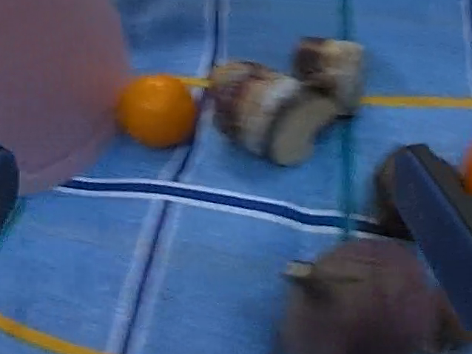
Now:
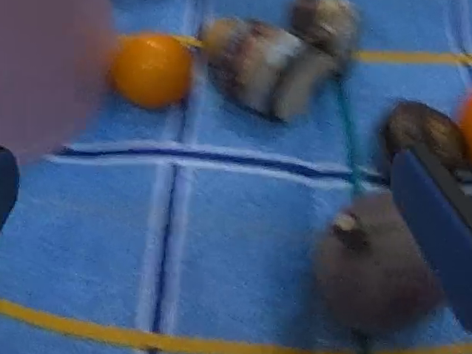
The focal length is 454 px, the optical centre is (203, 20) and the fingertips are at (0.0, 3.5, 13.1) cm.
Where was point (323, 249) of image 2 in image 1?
[290, 295]
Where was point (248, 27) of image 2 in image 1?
[248, 70]
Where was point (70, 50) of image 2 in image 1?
[76, 88]
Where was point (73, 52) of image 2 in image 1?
[79, 90]
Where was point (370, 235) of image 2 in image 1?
[329, 285]
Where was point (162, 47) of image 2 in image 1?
[165, 87]
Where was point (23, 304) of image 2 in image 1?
[10, 317]
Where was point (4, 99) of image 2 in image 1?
[12, 130]
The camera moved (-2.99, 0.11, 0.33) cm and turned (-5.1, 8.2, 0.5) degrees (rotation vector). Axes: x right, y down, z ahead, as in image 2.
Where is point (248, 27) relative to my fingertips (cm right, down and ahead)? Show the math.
In image 1: (248, 70)
Lens distortion: small
With the camera's turn undone = (248, 70) rotated by (5.1, -8.2, -0.5) degrees = (183, 29)
Shift in x = 183 - 248 = -65 px
Pixels from centre = 183 - 203 = -20 px
Depth = (focal length * move right - pixels from centre * move ahead) / shift = (454 * (-2.99) - (-20) * 0.33) / (-65) = (-1357.46 - (-6.6)) / (-65) = -1350.86 / (-65) = 20.8 cm
Right of the camera = (x - centre x) * depth / focal length = (248 - 203) * 20.8 / 454 = 2.1 cm
Down from the camera = (y - centre y) * depth / focal length = (27 - 20) * 20.8 / 454 = 0.3 cm
From the fingertips = (right, down, depth) - fingertips = (2.1, 0.3, 20.8) - (0.0, 3.5, 13.1) = (2.1, -3.2, 7.7) cm
Would the fingertips close on that exact spot? no
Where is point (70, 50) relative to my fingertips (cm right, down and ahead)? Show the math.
In image 1: (76, 88)
Lens distortion: small
With the camera's turn undone = (76, 88) rotated by (5.1, -8.2, -0.5) degrees = (5, 51)
Shift in x = 5 - 70 = -65 px
Pixels from centre = 5 - 203 = -198 px
Depth = (focal length * move right - pixels from centre * move ahead) / shift = (454 * (-2.99) - (-198) * 0.33) / (-65) = (-1357.46 - (-65.34)) / (-65) = -1292.12 / (-65) = 19.9 cm
Right of the camera: about -6.0 cm
Down from the camera: about 1.4 cm
From the fingertips = (right, down, depth) - fingertips = (-6.0, 1.4, 19.9) - (0.0, 3.5, 13.1) = (-6.0, -2.1, 6.8) cm
Would the fingertips close on that exact spot? no
